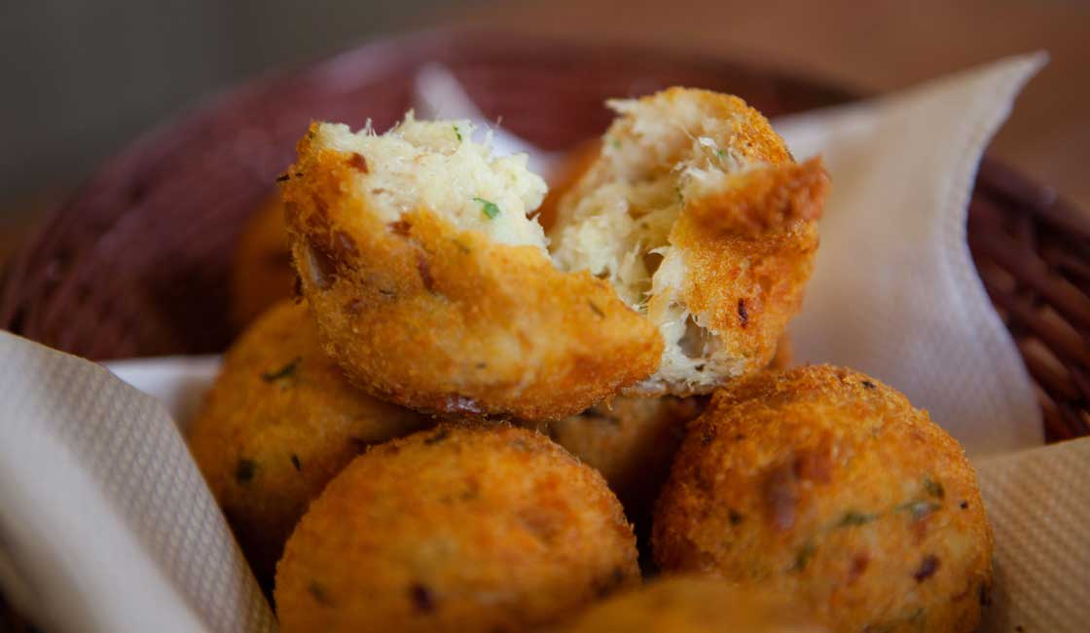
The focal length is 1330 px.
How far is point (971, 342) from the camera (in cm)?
21.8
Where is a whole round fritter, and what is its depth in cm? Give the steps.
Pixel: (281, 430)
Endpoints: (246, 557), (306, 308)
Span in pixels = √((306 − 246)² + (557 − 308)²) = 256 px
Real span ≈ 3.6 cm
Depth = focal length × real span ÷ span in pixels = 1330 × 3.6 ÷ 256 = 18.7 cm
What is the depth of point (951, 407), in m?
0.218
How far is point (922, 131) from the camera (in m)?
0.240
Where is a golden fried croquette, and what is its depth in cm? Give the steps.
Pixel: (452, 279)
Endpoints: (298, 164), (611, 393)
Span in pixels = √((611 − 298)² + (393 − 164)²) = 388 px
Real span ≈ 4.9 cm
Depth = focal length × real span ÷ span in pixels = 1330 × 4.9 ÷ 388 = 16.8 cm
